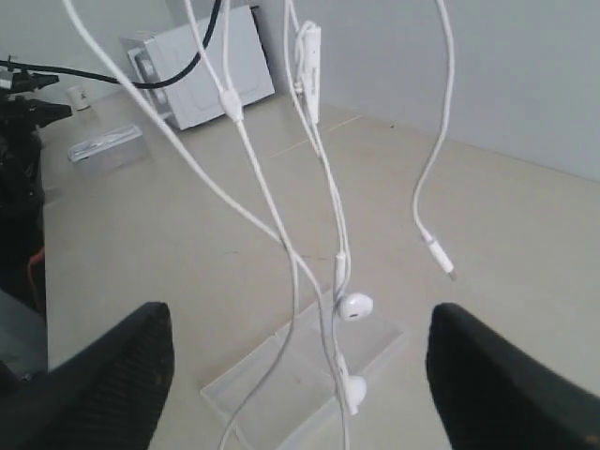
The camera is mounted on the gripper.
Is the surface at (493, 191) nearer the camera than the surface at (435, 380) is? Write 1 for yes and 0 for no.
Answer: 0
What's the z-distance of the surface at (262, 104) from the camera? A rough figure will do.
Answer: approximately 51 in
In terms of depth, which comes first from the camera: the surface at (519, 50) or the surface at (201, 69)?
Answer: the surface at (519, 50)
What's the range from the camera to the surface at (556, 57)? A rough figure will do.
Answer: approximately 23 in
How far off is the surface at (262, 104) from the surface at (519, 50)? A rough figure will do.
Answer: approximately 31 in
